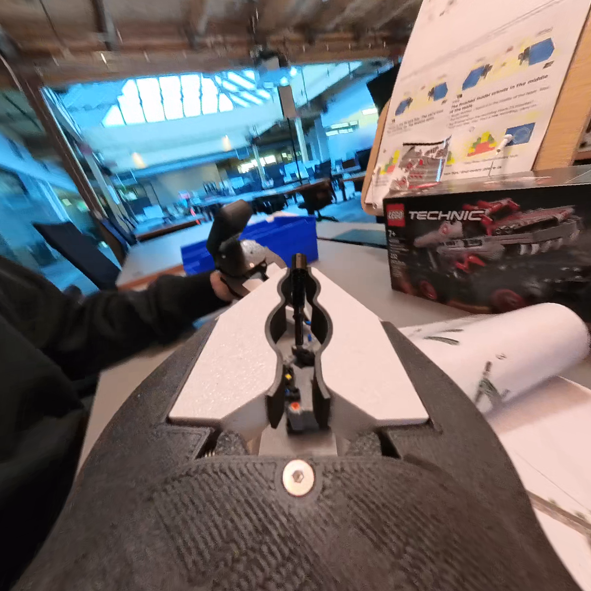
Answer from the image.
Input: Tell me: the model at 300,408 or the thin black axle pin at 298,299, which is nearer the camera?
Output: the thin black axle pin
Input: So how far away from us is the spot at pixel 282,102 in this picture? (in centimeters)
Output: 326.7 centimeters
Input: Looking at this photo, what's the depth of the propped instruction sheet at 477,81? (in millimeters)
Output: 379 millimeters
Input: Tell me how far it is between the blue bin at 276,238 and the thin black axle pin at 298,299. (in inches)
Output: 17.4 inches
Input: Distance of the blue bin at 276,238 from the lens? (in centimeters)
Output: 56.4 centimeters
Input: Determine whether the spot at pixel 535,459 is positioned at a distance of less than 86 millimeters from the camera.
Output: no
